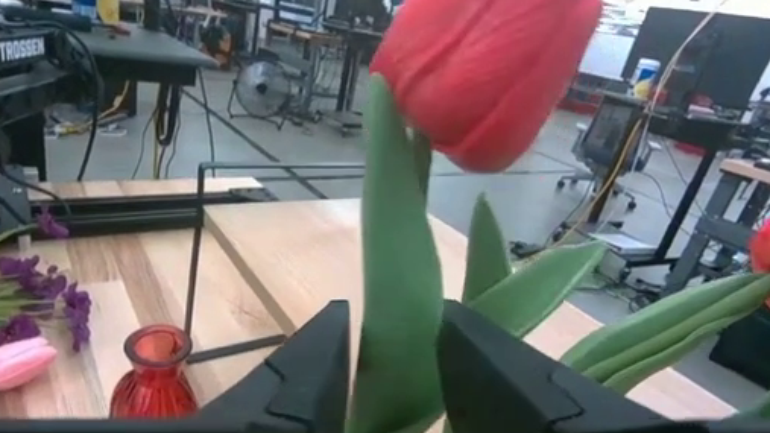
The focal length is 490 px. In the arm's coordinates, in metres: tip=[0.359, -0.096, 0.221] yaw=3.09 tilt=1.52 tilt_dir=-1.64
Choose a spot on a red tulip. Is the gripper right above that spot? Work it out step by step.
Red tulip: at (489, 49)
Spot straight below the gripper: (393, 316)
Gap right in the image ≈ 0.002 m
Gap up in the image ≈ -0.003 m
Image right, in the arm's axes = (cos(yaw), sin(yaw)) = (cos(3.09), sin(3.09)) = (-0.999, 0.052)
Image up, in the arm's axes = (-sin(yaw), cos(yaw)) = (-0.052, -0.999)
Move = gap right * image right + gap up * image up = 0.002 * (-0.999, 0.052) + (-0.003) * (-0.052, -0.999) = (-0.002, 0.003) m
Target = tip + move = (0.359, -0.096) + (-0.002, 0.003) = (0.357, -0.093) m
Distance to move = sqrt((-0.002)^2 + 0.003^2) = 0.004 m
Lined up (within 0.02 m)? 0.004 < 0.02, so yes
